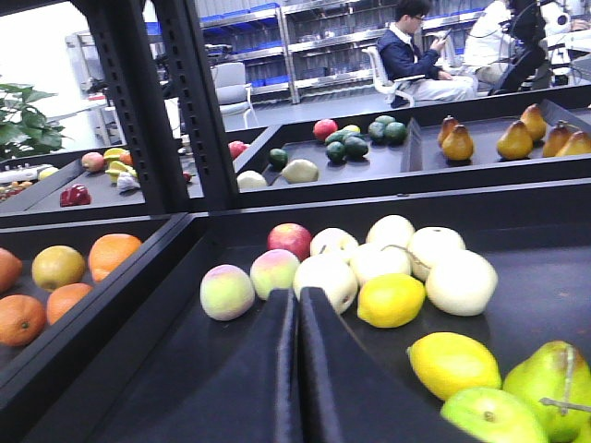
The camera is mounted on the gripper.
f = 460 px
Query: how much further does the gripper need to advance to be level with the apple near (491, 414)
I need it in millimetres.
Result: Approx. 167 millimetres.
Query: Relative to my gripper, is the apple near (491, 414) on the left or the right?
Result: Right.
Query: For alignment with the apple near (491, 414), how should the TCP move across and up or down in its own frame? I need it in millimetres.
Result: Right 151 millimetres, down 202 millimetres.
